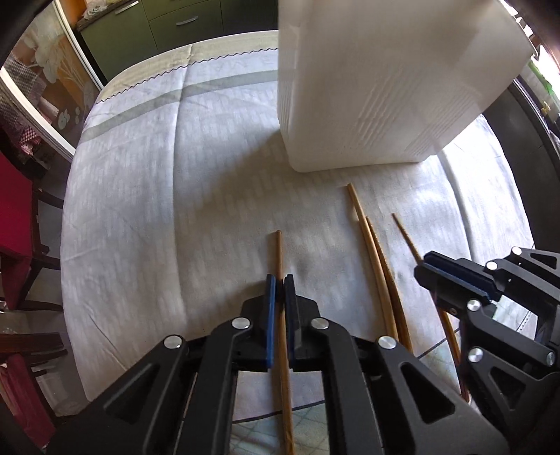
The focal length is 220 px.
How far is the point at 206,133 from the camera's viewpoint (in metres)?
0.16

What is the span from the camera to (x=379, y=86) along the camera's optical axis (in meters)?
0.07

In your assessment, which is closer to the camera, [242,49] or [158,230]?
[158,230]

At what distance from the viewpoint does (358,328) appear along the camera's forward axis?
123 mm

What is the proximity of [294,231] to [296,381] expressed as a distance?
0.328ft

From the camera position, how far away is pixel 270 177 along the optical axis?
148 mm

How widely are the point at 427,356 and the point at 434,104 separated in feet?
0.58

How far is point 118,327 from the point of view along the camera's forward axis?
0.12m

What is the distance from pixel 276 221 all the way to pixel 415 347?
0.14 metres

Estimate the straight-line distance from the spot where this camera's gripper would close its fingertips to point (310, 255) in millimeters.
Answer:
28

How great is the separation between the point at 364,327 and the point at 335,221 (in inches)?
2.93

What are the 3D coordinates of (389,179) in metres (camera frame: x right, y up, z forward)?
(0.088, 0.040, 0.151)

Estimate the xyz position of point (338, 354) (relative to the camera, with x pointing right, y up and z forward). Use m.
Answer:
(0.020, -0.042, 0.062)

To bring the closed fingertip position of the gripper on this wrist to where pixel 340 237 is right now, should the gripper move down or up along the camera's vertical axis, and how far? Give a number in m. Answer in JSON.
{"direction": "up", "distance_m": 0.029}

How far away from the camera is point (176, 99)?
0.555 ft

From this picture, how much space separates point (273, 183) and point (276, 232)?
0.04 m

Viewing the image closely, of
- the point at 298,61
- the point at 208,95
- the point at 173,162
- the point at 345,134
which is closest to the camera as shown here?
the point at 298,61

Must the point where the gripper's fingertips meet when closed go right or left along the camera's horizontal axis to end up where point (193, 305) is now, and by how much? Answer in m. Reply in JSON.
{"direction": "left", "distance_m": 0.054}

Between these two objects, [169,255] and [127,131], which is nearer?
[169,255]

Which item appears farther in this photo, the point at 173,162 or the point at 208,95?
the point at 208,95

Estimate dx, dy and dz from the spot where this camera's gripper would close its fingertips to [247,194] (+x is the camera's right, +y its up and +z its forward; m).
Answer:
(-0.021, 0.058, 0.013)

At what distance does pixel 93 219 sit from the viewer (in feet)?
0.44

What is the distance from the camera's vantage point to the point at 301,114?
91 mm

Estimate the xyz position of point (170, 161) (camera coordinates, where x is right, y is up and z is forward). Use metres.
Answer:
(-0.085, 0.054, 0.150)

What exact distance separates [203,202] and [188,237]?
0.03m

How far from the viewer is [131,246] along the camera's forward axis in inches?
5.17

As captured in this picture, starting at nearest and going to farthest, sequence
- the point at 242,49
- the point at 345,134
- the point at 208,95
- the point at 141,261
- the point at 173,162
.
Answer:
the point at 345,134, the point at 141,261, the point at 173,162, the point at 208,95, the point at 242,49
